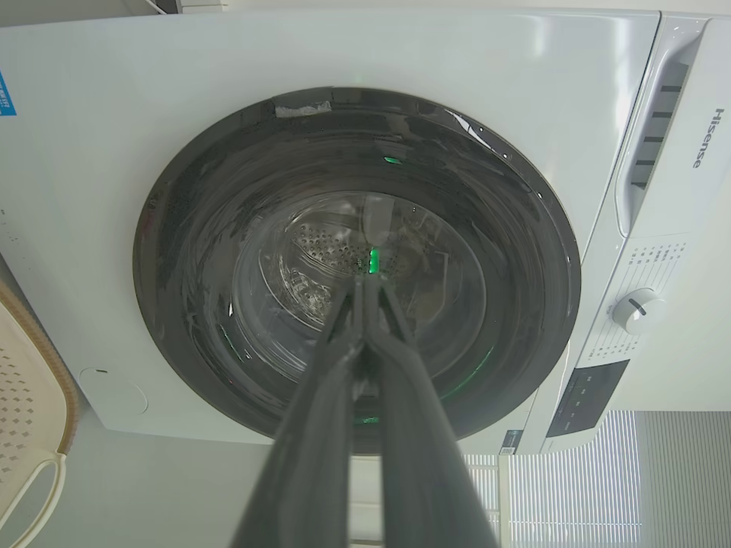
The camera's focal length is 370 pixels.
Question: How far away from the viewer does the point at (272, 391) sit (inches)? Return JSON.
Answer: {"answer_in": 21.4}

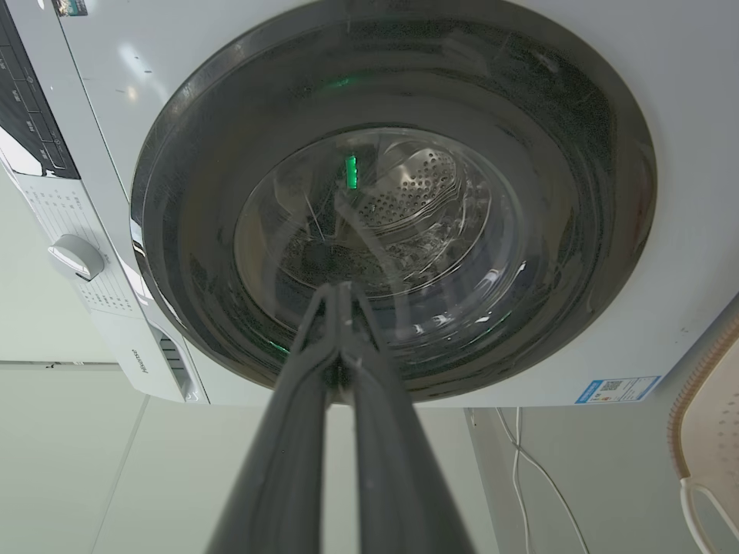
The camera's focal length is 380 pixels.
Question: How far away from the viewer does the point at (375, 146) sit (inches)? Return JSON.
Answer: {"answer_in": 14.2}

